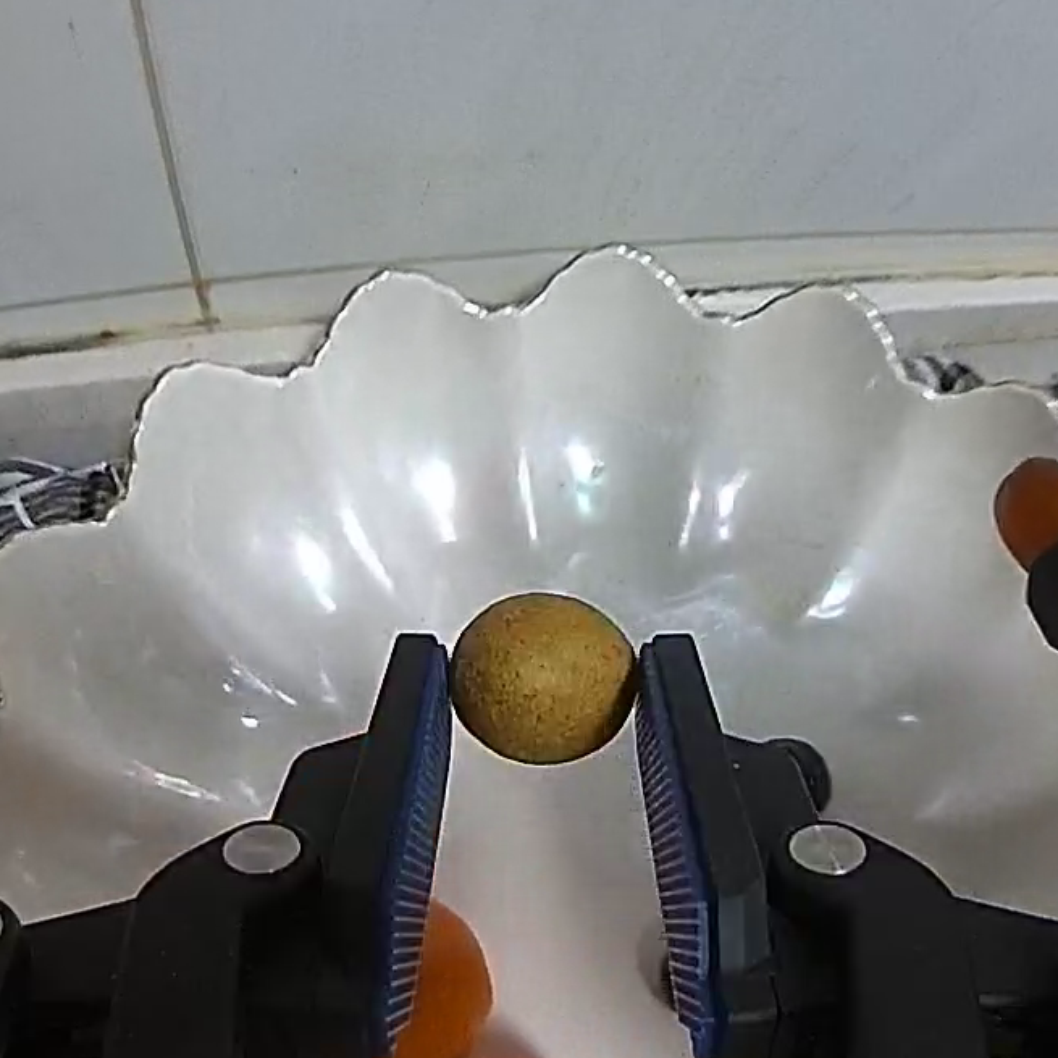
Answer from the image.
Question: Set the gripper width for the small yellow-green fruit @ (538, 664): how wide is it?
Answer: 22 millimetres

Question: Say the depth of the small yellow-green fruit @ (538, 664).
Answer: 110 millimetres

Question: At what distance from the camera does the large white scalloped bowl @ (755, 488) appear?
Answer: 270 millimetres

